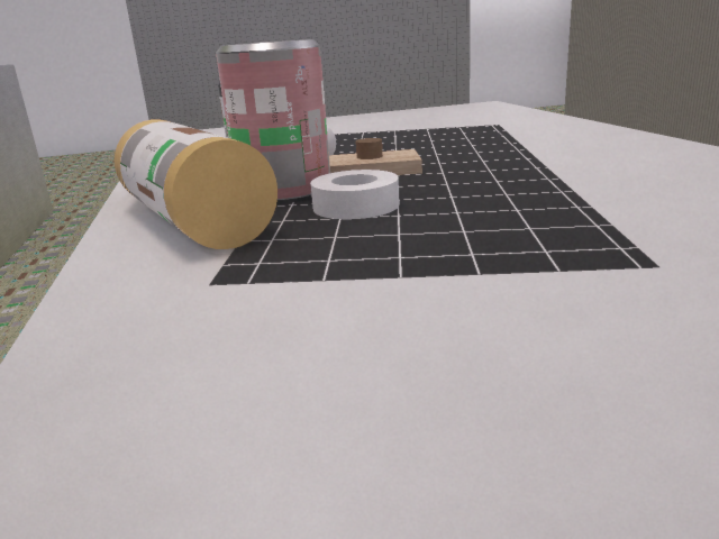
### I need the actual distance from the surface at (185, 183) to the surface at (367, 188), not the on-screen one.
12 cm

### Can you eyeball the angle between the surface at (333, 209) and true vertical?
0 degrees

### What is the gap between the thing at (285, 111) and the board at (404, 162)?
1 cm

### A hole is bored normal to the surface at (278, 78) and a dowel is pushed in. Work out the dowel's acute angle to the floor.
0 degrees

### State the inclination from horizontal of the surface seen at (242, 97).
90 degrees

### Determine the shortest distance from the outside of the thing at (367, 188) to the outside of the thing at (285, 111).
1 cm

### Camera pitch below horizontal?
22 degrees

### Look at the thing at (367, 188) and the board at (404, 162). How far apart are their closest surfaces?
6 cm

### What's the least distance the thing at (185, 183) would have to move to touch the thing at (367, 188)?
4 cm

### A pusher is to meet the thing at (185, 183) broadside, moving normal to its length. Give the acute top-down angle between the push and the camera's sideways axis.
32 degrees

